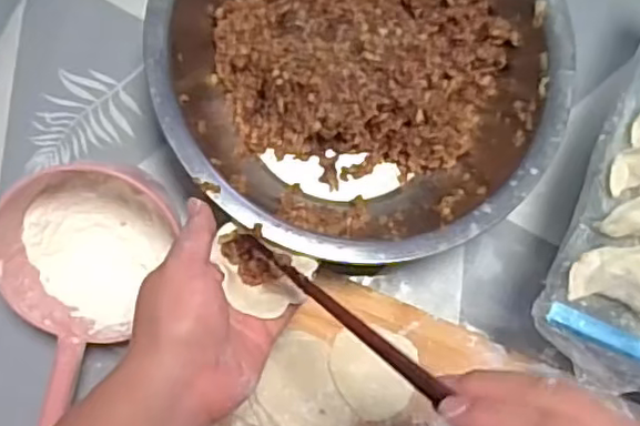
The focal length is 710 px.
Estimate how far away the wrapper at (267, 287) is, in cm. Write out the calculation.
Edges: (211, 255), (305, 299)
Actual span ~ 6.2 cm
Span in pixels = sqrt((305 - 211)**2 + (299 - 255)**2) = 104 px
Depth = focal length * actual span / span in pixels = 710 * 6.2 / 104 = 42.3 cm
